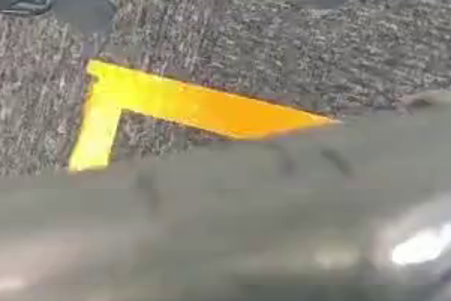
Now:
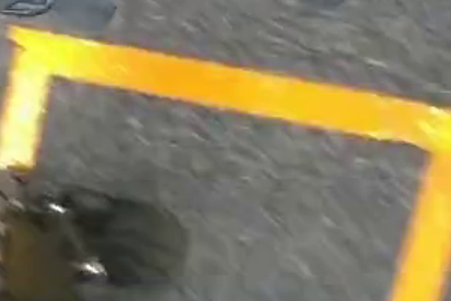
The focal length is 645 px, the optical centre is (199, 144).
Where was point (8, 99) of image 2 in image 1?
[79, 130]
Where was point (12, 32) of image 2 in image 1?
[92, 66]
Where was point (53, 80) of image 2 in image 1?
[124, 114]
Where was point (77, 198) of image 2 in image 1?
hidden
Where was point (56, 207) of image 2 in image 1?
hidden
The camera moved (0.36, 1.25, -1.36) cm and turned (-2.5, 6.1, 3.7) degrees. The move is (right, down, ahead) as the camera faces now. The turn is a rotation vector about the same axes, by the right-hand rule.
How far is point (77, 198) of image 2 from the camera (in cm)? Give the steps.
Same point in image 1: hidden, so can't triangulate
Estimated depth ≈ 56.4 cm
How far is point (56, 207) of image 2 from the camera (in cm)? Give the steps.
Same point in image 1: hidden, so can't triangulate
Estimated depth ≈ 55.3 cm
